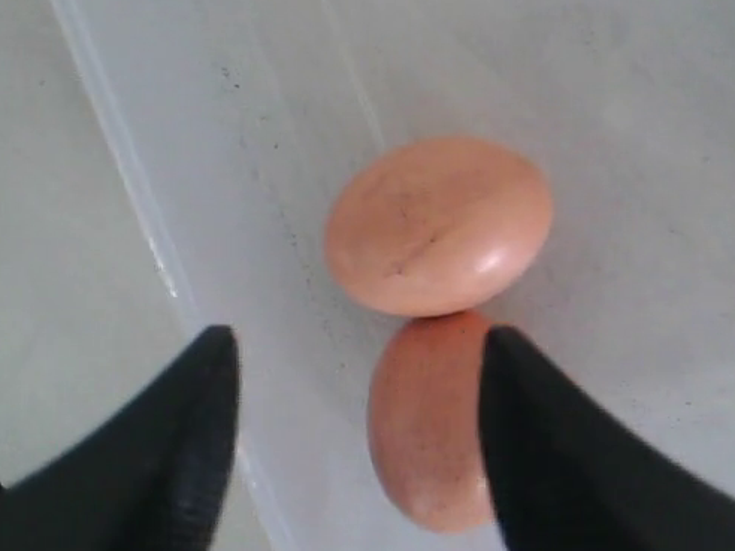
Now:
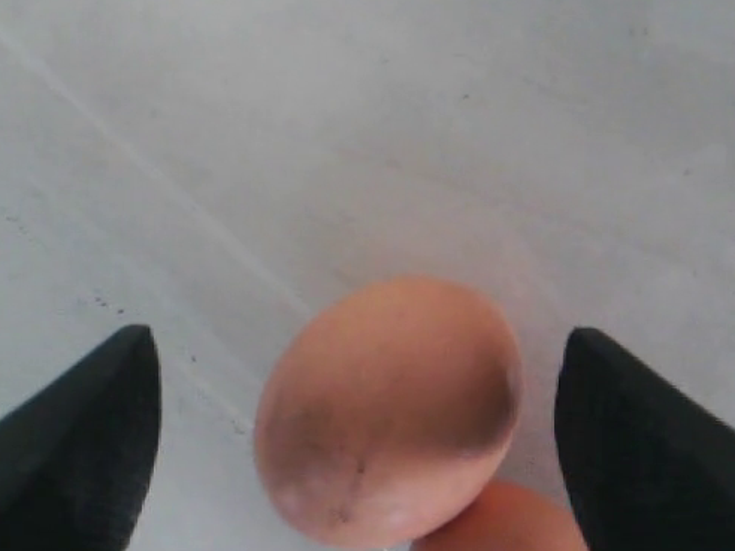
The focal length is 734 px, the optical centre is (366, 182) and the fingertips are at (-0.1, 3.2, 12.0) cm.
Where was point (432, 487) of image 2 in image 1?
[473, 273]
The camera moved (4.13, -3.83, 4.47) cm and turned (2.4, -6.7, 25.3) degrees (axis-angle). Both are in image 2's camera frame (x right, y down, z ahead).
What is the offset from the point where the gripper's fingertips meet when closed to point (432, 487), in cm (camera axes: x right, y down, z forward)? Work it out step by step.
Match in image 1: (473, 273)
Lens distortion: small
With the camera's turn undone = (473, 273) rotated by (-2.4, 6.7, -25.3) degrees = (597, 231)
Shift in y = 231 - 487 = -256 px
Pixels from centre = 231 - 182 = 49 px
Depth = (focal length * move down - pixels from centre * move ahead) / shift = (734 * (-3.83) - 49 * 4.47) / (-256) = (-2811.22 - 219.03) / (-256) = -3030.25 / (-256) = 11.8 cm
Right of the camera = (x - centre x) * depth / focal length = (432 - 366) * 11.8 / 734 = 1.1 cm
Down from the camera = (y - centre y) * depth / focal length = (487 - 182) * 11.8 / 734 = 4.9 cm
From the fingertips = (right, down, depth) - fingertips = (1.1, 4.9, 11.8) - (-0.1, 3.2, 12.0) = (1.2, 1.7, -0.2) cm
Between the fingers? maybe
